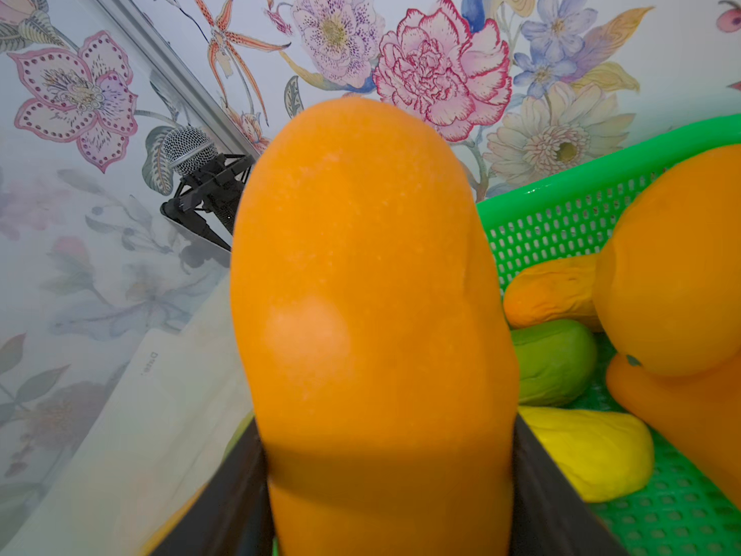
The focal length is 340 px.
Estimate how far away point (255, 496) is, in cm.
7.4
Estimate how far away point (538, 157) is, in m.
0.339
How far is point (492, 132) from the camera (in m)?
0.343
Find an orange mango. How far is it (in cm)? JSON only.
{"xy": [368, 290], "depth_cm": 6.5}
